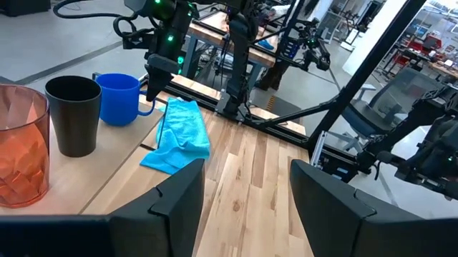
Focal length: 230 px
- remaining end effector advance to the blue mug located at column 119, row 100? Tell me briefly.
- 35.7 cm in the pointing direction.
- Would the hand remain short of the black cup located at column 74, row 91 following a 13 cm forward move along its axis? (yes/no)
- Yes
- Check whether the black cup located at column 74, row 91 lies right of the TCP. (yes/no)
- No
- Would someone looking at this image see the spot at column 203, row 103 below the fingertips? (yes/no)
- No.
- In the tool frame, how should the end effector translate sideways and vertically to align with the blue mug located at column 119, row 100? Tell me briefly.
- You'd move 23.3 cm to the left and 4.5 cm down.
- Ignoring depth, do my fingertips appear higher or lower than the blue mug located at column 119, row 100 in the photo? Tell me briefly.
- The fingertips are lower in the photo.
